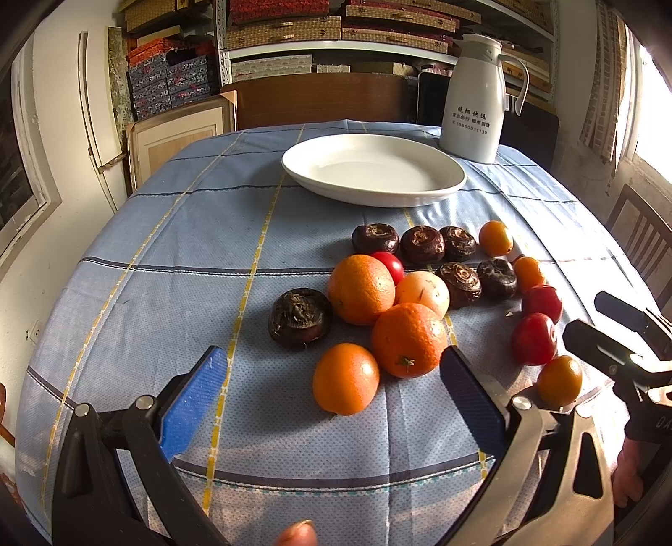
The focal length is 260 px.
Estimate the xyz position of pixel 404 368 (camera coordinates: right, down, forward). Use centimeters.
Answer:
(4.0, 5.1, 13.2)

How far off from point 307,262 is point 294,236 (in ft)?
0.14

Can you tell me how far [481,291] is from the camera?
0.19 m

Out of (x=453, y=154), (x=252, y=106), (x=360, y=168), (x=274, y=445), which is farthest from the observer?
(x=252, y=106)

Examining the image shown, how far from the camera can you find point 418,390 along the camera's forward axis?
0.14 metres

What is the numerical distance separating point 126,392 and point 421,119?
135.2cm

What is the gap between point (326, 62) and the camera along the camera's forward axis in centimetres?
96.0

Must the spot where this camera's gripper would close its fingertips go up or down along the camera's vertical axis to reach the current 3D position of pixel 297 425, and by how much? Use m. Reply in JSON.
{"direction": "down", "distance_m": 0.052}

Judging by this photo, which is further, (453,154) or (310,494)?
(453,154)

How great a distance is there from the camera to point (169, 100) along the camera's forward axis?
0.94m

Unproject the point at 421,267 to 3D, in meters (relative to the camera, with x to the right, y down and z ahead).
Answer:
(0.081, -0.008, 0.224)

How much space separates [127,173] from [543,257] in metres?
1.71

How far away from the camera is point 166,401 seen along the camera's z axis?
0.07m

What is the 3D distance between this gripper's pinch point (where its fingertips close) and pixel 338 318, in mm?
56

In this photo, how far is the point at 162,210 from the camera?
1.004ft

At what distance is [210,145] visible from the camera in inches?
20.33

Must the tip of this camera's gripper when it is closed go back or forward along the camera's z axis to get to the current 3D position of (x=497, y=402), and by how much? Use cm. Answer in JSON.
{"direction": "back", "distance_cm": 6.7}

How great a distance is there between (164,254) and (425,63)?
57.30 inches

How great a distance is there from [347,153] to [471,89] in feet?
1.02

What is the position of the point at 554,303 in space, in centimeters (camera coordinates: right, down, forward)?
(17.5, 2.2, 14.7)

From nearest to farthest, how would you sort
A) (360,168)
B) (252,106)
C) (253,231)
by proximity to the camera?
1. (253,231)
2. (360,168)
3. (252,106)

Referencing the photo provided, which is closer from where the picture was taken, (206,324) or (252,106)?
(206,324)

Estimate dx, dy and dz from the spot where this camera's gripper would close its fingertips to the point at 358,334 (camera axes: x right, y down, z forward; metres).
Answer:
(0.018, 0.005, 0.046)

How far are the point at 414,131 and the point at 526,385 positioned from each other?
63.7 centimetres

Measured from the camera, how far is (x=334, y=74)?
0.94 m

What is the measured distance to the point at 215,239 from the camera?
256 mm
